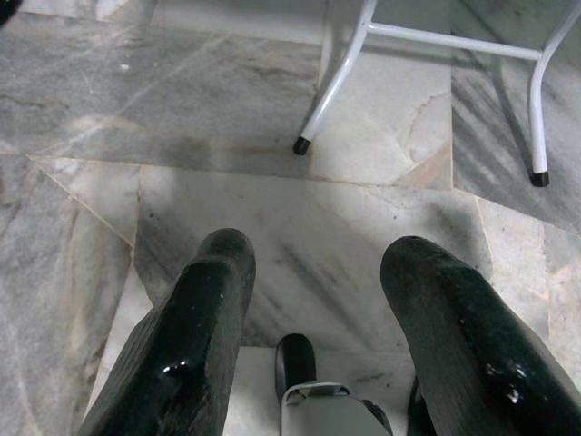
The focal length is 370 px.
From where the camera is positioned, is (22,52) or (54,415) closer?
(54,415)

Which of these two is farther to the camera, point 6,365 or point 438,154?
point 438,154

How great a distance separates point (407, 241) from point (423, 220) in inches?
26.52

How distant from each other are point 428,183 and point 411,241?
702 mm

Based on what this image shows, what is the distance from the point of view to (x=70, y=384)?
61.4 cm

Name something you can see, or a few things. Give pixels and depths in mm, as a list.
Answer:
- marble floor (227, 117): 751 mm

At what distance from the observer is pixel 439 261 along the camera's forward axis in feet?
0.266

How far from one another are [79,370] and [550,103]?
1.094 meters

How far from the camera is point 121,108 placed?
74.2 centimetres

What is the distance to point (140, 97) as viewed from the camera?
2.463ft

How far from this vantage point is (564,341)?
2.320ft

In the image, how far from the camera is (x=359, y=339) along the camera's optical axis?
2.182 ft

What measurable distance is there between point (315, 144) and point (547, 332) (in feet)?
1.892

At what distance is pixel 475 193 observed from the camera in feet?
2.490

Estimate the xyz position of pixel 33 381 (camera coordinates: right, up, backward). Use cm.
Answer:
(-43.3, -27.3, -61.1)

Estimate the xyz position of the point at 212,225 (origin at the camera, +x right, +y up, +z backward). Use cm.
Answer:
(-15.3, -1.5, -69.3)

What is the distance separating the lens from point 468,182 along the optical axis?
2.503 ft
